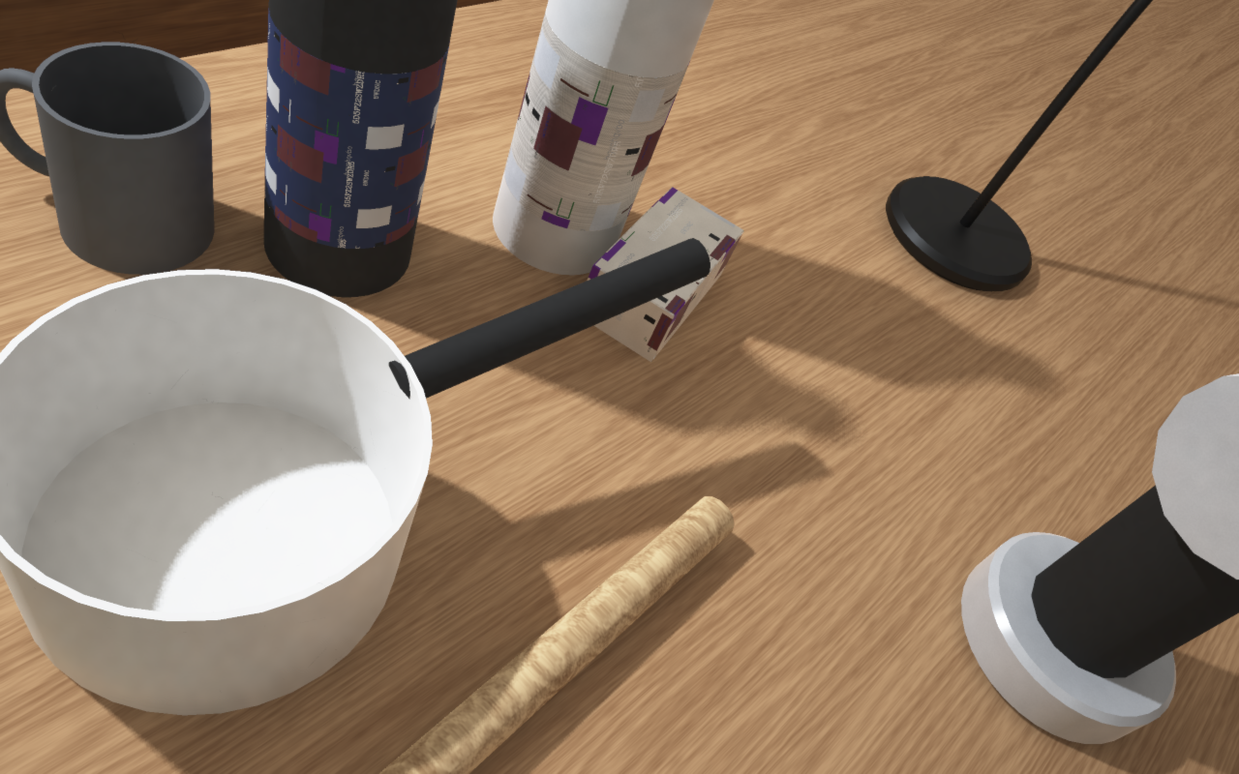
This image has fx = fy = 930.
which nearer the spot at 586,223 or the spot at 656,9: the spot at 656,9
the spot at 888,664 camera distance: 508 millimetres
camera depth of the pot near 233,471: 459 millimetres
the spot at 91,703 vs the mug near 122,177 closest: the spot at 91,703
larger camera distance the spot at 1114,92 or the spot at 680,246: the spot at 1114,92
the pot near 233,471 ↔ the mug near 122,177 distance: 160 millimetres
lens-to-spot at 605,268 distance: 574 millimetres
